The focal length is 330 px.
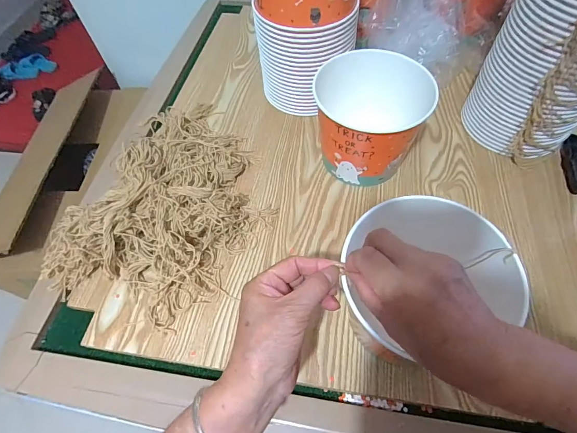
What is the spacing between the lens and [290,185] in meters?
0.53

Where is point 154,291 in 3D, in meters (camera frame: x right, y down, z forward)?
(-0.175, 0.098, 0.444)

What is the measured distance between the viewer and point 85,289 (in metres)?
0.46

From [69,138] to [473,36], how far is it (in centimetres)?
101.7

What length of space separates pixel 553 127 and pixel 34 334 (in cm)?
76.4

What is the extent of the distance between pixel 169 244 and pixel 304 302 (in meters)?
0.23

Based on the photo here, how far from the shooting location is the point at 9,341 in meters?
0.44

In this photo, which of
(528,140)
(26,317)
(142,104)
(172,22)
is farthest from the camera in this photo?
(172,22)

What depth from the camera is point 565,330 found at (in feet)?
1.28

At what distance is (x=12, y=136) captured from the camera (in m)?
1.90

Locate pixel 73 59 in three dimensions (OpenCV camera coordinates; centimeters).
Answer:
(-132.6, -97.2, 211.3)

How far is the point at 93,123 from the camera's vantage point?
1050 mm

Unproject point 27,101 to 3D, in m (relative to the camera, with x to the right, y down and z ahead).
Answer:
(-1.429, -0.629, 1.886)

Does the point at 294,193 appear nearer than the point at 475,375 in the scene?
No

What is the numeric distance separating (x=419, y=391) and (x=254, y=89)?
56.6cm

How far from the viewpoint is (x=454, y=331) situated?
219 millimetres

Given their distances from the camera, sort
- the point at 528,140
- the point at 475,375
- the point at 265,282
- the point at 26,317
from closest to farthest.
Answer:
the point at 475,375 < the point at 265,282 < the point at 26,317 < the point at 528,140

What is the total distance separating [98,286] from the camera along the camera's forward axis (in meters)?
0.45

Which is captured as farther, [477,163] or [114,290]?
[477,163]

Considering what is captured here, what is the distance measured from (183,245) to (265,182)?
0.17 m

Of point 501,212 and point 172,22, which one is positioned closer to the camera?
point 501,212

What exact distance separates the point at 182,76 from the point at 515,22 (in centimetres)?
58.2

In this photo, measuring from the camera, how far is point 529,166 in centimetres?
52.2
